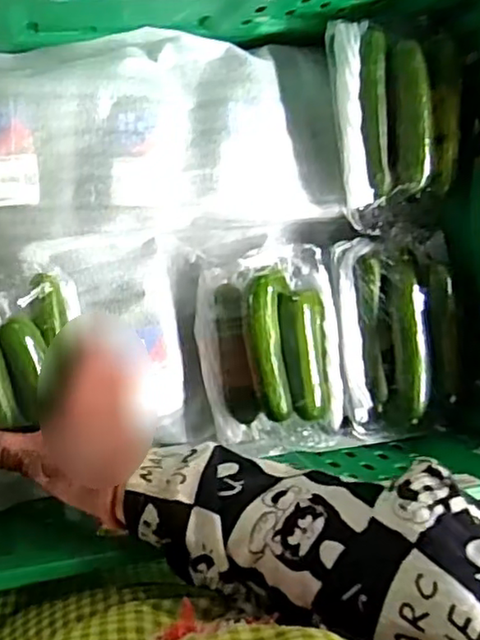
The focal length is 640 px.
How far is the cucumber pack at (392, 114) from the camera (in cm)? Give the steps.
Opposite edges: (367, 20), (395, 228)
True size ≈ 17.9 cm
Apparent size = √((395 - 367)² + (228 - 20)²) = 210 px
Depth = focal length · true size / apparent size = 640 · 17.9 / 210 = 54.6 cm
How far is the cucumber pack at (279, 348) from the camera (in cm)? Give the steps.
Opposite edges: (270, 243), (270, 454)
True size ≈ 18.2 cm
Apparent size = 454 - 243 = 211 px
Depth = focal length · true size / apparent size = 640 · 18.2 / 211 = 55.2 cm
